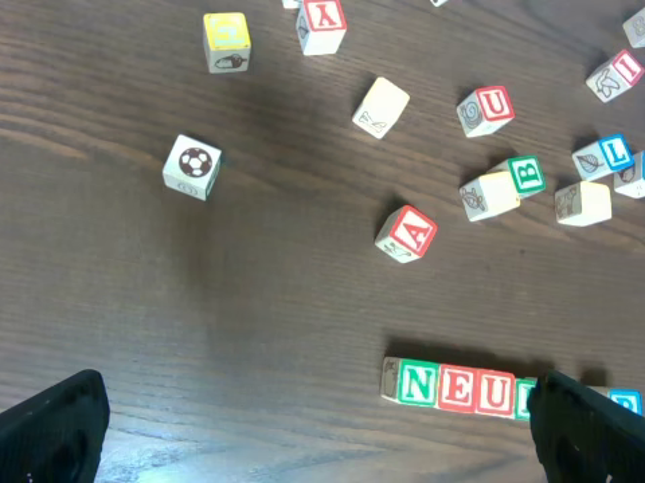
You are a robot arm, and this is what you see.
[request] Quick one: depth of pixel 42,125? Roughly is fine.
[reply] About 12 inches from the camera.
[request] I want to know how far pixel 45,411 is from the camera. Roughly is fine.
[reply] Roughly 3 inches.
[request] Work out how far pixel 595,360 is from pixel 144,349. Roughly is fine.
[reply] That's roughly 14 inches.
